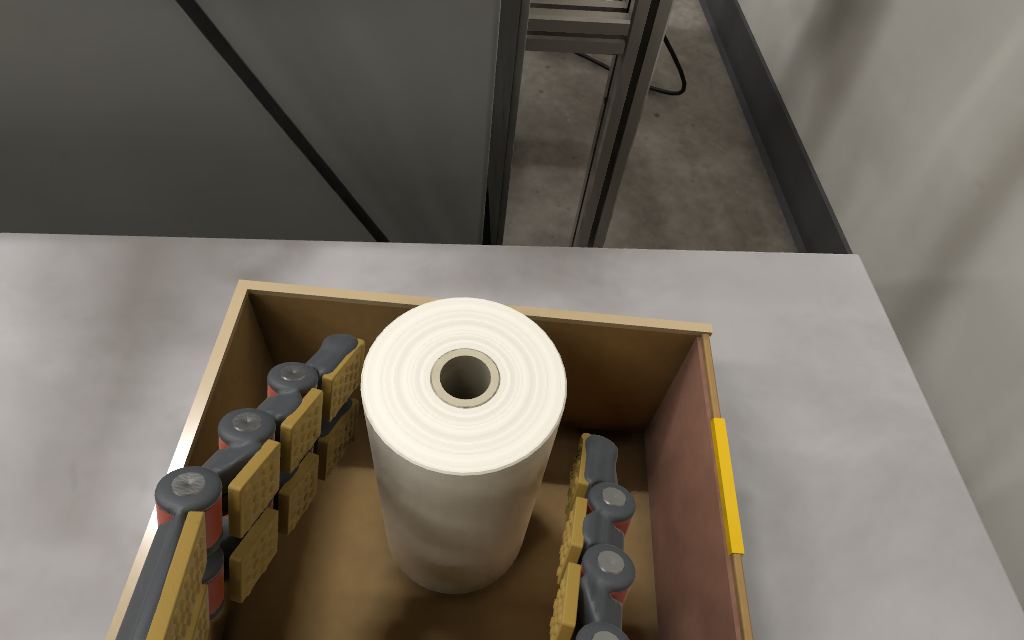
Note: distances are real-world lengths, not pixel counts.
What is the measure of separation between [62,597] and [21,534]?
0.122 ft

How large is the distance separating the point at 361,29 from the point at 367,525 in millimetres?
278

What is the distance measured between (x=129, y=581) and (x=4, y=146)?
385mm

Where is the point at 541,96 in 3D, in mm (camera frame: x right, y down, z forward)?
(53, -404, 1237)

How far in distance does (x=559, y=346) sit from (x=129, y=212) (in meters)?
0.382

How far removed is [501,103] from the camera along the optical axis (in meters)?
0.551

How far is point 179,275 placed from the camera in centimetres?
39.0

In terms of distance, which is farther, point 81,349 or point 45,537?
point 81,349

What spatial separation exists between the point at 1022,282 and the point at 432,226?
0.576m

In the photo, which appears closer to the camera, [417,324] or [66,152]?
[417,324]

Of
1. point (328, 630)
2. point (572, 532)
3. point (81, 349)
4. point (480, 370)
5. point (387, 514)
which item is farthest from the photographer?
point (81, 349)

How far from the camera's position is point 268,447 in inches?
7.22

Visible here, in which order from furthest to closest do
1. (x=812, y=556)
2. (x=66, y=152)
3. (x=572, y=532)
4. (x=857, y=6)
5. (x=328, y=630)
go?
(x=857, y=6) > (x=66, y=152) > (x=812, y=556) > (x=328, y=630) > (x=572, y=532)

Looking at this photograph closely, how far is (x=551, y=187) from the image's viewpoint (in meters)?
1.099

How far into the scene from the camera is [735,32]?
1.316 metres

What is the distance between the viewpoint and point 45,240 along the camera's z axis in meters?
0.396

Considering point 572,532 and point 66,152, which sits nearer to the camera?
point 572,532

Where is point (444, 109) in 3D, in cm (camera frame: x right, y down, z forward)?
(-4.4, -13.8, 44.7)

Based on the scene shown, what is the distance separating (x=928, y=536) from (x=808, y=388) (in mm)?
91

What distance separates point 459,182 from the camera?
500mm

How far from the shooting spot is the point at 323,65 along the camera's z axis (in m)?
0.417

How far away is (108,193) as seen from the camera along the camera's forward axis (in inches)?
19.31

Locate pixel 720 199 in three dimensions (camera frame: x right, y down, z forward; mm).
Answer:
(341, -197, 1118)
